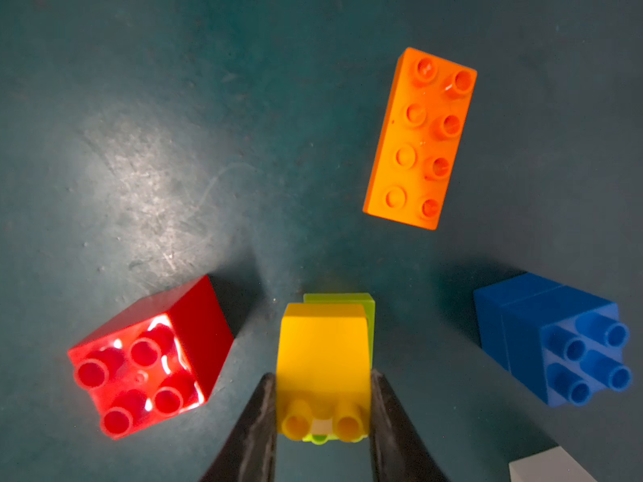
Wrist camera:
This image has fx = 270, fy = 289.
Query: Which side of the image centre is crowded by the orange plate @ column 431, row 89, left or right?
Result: Right
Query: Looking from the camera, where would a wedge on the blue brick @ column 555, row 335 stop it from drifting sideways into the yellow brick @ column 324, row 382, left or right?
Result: Left
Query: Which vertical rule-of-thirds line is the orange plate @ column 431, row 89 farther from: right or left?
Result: Left
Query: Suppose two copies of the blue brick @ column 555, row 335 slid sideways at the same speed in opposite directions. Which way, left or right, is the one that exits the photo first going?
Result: Right
